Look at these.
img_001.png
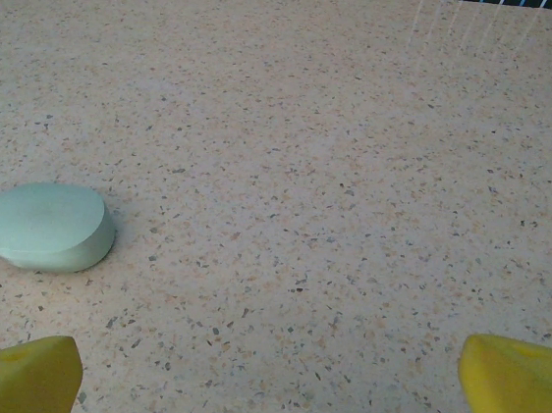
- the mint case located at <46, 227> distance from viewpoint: 6.7 inches
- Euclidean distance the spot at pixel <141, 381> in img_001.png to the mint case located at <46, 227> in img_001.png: 3.2 inches
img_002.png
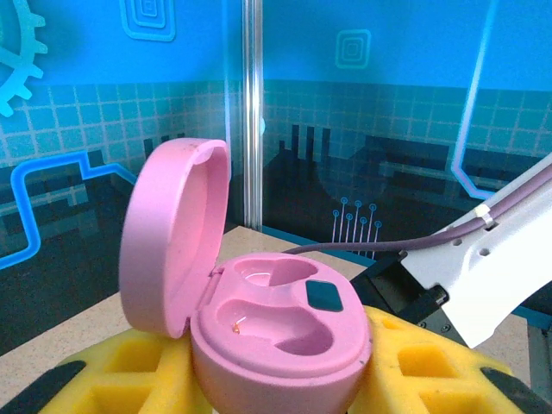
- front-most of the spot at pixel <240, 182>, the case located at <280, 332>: The case located at <280, 332>
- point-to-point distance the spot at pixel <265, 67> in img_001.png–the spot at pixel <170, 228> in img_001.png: 6.4 inches
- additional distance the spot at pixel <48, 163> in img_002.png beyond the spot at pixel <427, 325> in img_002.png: 13.2 inches
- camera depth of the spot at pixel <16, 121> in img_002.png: 19.0 inches
